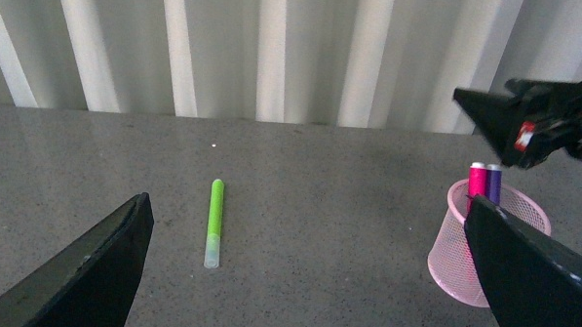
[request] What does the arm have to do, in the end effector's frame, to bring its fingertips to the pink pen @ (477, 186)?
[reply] Right 0.189 metres, then down 0.163 metres, then forward 0.213 metres
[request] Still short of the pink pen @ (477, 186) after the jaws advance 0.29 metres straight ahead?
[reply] No
